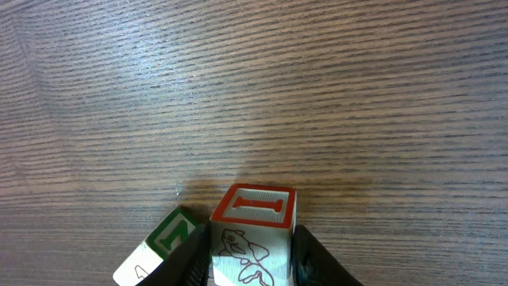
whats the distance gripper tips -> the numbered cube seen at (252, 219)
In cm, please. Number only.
0.8

